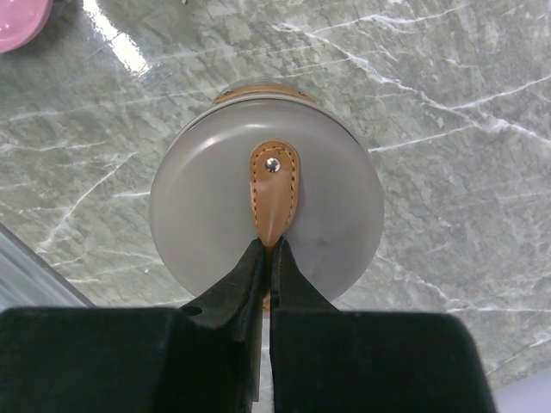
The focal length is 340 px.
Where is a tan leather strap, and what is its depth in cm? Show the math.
Pixel: (274, 189)
Opposite edges: (250, 194), (297, 194)
Size in pixels = 297 − 250 = 47 px
Actual size ≈ 1.8 cm
Depth = focal length × actual size / size in pixels = 340 × 1.8 / 47 = 13.0 cm
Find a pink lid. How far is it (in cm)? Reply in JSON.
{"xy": [23, 17], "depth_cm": 23.4}
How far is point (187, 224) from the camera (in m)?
0.145
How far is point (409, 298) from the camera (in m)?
0.382
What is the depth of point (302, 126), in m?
0.133
